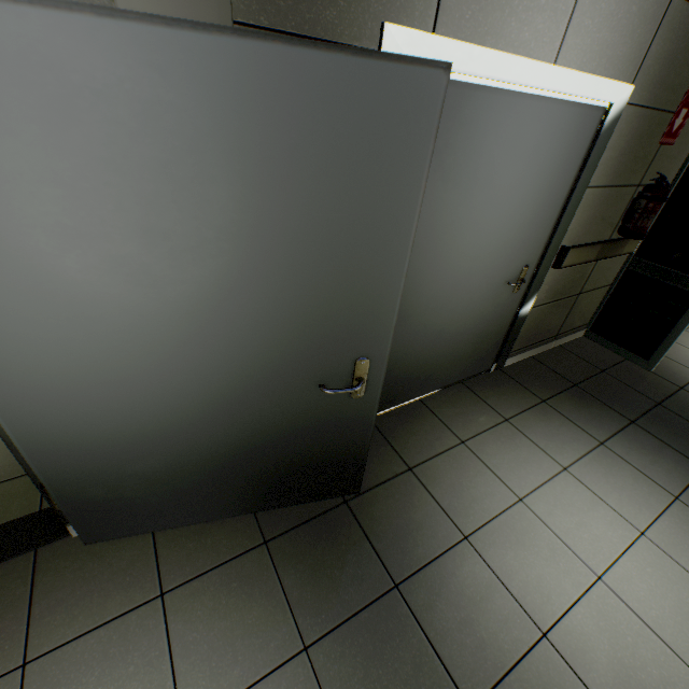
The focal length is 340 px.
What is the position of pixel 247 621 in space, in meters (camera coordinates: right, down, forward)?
(-0.44, 1.25, 1.56)

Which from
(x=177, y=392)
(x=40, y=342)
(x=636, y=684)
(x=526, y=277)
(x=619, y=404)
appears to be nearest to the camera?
(x=40, y=342)

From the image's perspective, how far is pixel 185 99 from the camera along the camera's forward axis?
0.83 m

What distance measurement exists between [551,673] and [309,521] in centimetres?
127

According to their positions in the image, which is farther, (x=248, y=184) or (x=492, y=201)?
(x=492, y=201)

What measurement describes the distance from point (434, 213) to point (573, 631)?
2165 mm

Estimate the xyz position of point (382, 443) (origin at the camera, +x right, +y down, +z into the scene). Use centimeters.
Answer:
(27, 70, 245)

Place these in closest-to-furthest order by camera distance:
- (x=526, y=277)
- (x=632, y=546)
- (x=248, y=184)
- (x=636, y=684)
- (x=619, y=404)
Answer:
(x=248, y=184) → (x=636, y=684) → (x=632, y=546) → (x=526, y=277) → (x=619, y=404)

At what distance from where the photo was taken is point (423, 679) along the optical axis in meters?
1.46

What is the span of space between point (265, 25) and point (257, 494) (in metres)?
1.96

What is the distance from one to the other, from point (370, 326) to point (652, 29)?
2411 millimetres

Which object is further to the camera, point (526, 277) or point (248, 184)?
point (526, 277)

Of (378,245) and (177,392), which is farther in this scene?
(177,392)

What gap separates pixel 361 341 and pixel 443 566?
1342 mm

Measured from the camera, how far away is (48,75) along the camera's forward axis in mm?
747

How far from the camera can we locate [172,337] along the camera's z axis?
46.4 inches

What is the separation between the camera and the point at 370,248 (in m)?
1.17

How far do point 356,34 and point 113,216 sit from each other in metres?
1.04

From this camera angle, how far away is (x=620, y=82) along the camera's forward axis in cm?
200

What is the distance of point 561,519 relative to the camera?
83.0 inches

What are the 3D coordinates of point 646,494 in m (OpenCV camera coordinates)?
(2.03, 1.01, 2.31)

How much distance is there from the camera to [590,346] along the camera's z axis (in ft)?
12.5

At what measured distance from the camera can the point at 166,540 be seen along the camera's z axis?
5.90 ft
